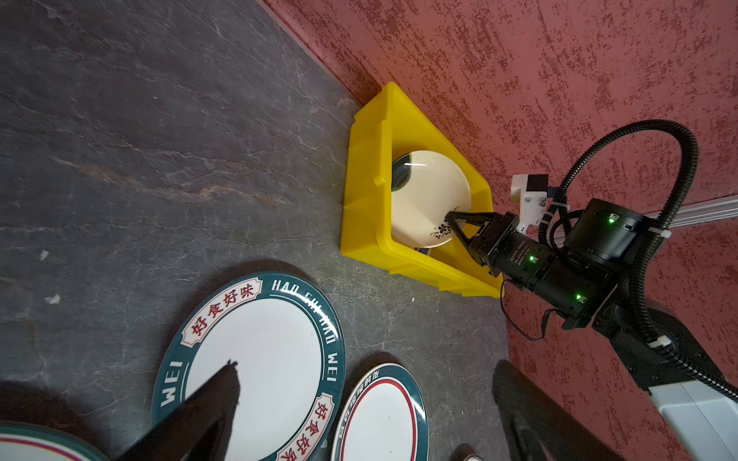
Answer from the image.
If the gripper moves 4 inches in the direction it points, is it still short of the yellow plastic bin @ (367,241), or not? yes
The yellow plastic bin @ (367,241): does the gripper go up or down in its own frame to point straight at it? It's down.
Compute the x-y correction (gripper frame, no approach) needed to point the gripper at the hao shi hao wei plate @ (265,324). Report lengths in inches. You'd move 4.1 inches left and 4.5 inches down.
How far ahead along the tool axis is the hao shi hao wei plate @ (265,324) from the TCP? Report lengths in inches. Still 5.3 inches.
